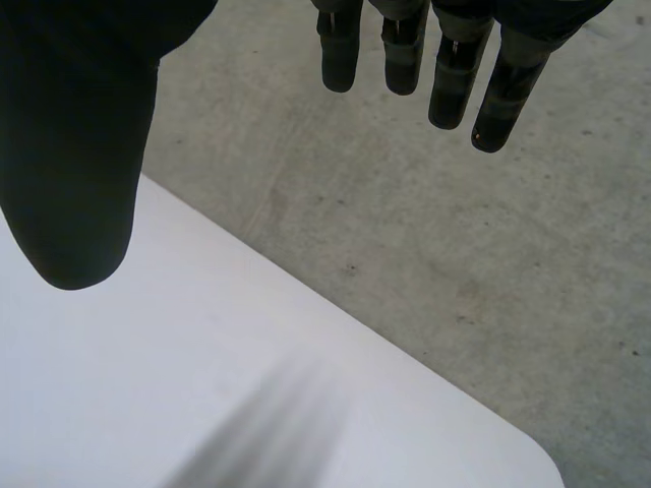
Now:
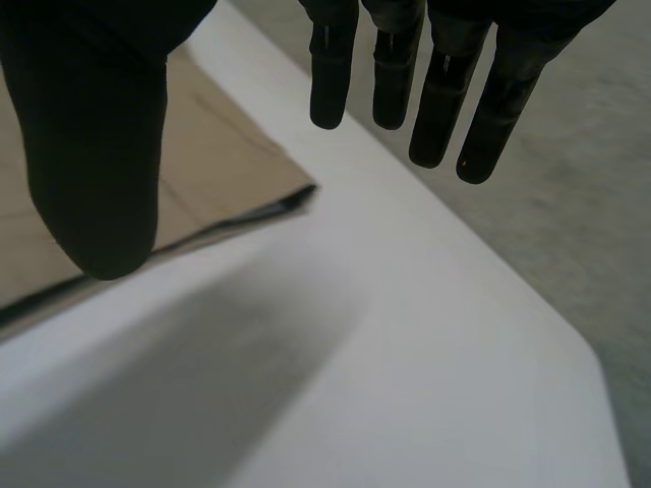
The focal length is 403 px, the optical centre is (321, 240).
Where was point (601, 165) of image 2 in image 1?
[504, 276]
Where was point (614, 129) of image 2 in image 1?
[505, 244]
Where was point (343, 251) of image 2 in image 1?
[275, 423]
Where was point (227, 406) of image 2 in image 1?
out of view
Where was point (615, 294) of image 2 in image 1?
[552, 393]
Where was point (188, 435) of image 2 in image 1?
out of view
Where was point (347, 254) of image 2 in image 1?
[280, 426]
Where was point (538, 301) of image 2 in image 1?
[485, 414]
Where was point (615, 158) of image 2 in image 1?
[514, 269]
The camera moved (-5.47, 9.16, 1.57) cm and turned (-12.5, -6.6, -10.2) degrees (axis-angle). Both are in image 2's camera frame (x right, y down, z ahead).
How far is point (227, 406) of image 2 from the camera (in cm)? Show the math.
Match in image 1: out of view, so can't triangulate
Depth by eye ≈ 34.5 cm
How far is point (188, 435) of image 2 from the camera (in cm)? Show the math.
Match in image 1: out of view, so can't triangulate
Depth by eye ≈ 31.8 cm
